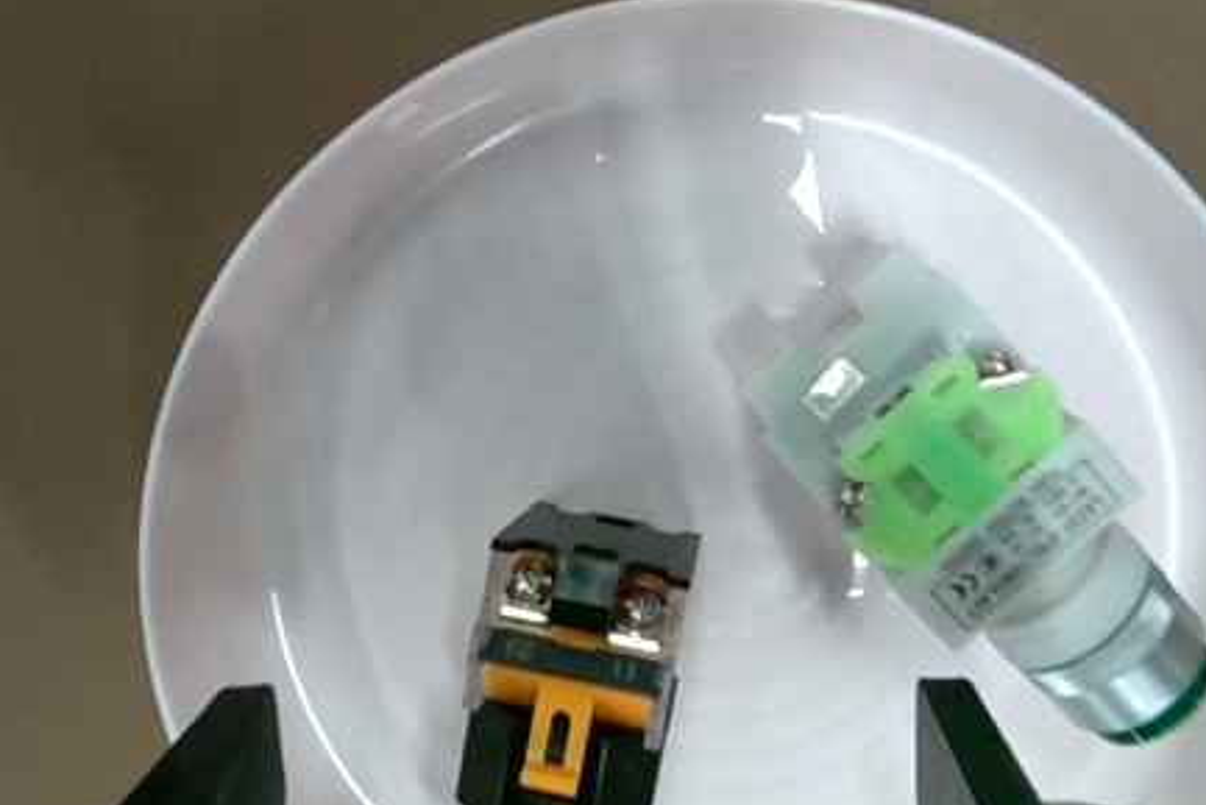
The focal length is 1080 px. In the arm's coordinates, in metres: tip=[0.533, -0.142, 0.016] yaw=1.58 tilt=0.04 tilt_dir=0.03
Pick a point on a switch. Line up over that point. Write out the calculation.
Switch: at (575, 681)
Where the gripper would land: (598, 700)
Error right in the image ≈ -0.003 m
Error up in the image ≈ 0.010 m
Image right, in the arm's axes = (cos(yaw), sin(yaw)) = (cos(1.58), sin(1.58)) = (-0.009, 1.000)
Image up, in the arm's axes = (-sin(yaw), cos(yaw)) = (-1.000, -0.009)
Move = error right × image right + error up × image up = -0.003 × (-0.009, 1.000) + 0.010 × (-1.000, -0.009) = (-0.010, -0.003) m
New position = tip + move = (0.533, -0.142) + (-0.010, -0.003) = (0.523, -0.145) m
Distance to move = √((-0.010)² + (-0.003)²) = 0.010 m
Lined up to begin with (within 0.02 m)? 0.010 < 0.02, so yes
